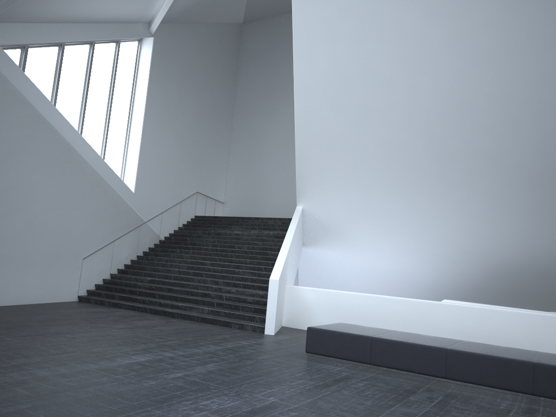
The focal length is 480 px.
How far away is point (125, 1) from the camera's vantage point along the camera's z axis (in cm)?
1423

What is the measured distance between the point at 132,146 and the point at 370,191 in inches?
344

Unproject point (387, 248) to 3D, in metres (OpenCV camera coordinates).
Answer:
(3.61, 1.33, 15.82)

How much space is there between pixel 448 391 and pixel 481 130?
639 cm

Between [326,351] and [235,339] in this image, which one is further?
[235,339]

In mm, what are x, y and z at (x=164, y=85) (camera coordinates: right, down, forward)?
(-4438, -4798, 18786)

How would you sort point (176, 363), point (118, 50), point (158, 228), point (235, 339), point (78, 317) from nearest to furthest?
point (176, 363), point (235, 339), point (78, 317), point (118, 50), point (158, 228)

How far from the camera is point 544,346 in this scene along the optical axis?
31.8 ft

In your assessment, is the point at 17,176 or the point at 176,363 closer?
the point at 176,363

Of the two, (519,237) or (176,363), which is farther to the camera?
(519,237)

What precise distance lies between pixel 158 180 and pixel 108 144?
9.02ft

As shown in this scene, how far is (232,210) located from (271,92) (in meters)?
6.50

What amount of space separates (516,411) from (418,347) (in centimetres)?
157

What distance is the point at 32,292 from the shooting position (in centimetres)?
1273

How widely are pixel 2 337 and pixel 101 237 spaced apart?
7.77m

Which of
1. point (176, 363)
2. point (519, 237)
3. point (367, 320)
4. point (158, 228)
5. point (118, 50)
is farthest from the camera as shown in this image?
point (158, 228)

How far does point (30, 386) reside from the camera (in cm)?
524

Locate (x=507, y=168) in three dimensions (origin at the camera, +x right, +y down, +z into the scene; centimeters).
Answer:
(535, -94, 1124)

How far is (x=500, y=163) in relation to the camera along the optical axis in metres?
11.3

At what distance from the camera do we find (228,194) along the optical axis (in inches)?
999

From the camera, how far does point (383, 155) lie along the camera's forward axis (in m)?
13.2

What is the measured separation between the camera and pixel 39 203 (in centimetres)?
1278

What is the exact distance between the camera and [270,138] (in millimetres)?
24538
